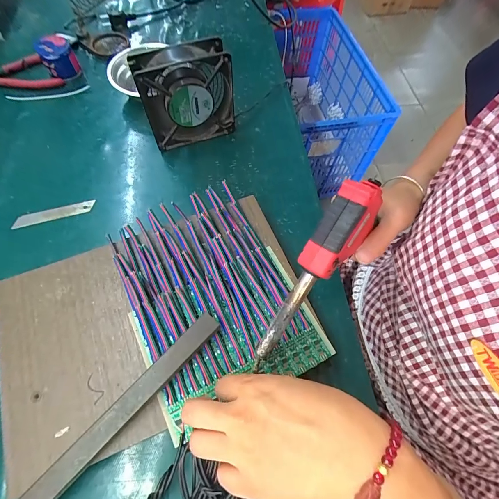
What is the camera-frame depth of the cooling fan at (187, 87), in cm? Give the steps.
Opposite edges: (136, 88), (232, 62)
Physical size across the line of sight ~ 13.7 cm
Size in the image = sqrt((232 - 136)**2 + (88 - 62)**2) = 99 px
Focal length ~ 300 px
Distance from the camera = focal length * physical size / size in the image = 300 * 13.7 / 99 = 41.5 cm
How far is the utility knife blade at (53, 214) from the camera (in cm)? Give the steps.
Opposite edges: (13, 223), (94, 205)
Physical size across the line of sight ~ 10.9 cm
Size in the image = sqrt((94 - 13)**2 + (223 - 205)**2) = 83 px
Distance from the camera = focal length * physical size / size in the image = 300 * 10.9 / 83 = 39.4 cm
